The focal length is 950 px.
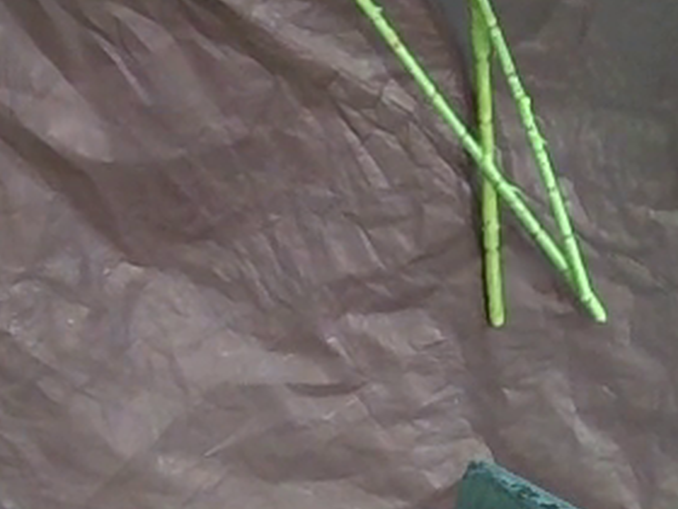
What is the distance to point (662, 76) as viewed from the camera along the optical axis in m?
0.515

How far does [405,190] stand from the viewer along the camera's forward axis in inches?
16.86

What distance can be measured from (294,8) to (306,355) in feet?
0.508

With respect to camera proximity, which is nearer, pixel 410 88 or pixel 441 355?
pixel 441 355

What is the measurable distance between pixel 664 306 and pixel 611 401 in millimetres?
59

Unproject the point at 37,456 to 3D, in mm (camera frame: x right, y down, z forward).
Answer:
(-108, 72, 323)

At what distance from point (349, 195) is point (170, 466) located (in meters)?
0.142

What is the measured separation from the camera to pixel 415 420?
39.6cm

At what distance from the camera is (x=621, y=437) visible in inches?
17.34

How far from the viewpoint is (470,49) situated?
46.6 cm

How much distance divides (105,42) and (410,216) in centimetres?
14.9

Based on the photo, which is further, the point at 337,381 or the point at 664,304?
the point at 664,304

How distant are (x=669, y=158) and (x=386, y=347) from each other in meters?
0.193

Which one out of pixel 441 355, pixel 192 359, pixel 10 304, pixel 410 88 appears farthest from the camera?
pixel 410 88

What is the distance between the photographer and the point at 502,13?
18.99 inches

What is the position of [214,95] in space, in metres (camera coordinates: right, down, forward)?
(-0.053, -0.066, 0.400)

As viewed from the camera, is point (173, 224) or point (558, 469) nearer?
point (173, 224)

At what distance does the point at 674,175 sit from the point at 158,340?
0.281 m

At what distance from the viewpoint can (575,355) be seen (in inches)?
17.46

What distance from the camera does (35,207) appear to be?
351 millimetres

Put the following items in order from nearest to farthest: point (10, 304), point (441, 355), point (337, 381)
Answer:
point (10, 304) → point (337, 381) → point (441, 355)

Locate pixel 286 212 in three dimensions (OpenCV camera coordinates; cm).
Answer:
(-2.2, -1.7, 39.9)

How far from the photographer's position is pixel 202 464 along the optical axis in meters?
0.350
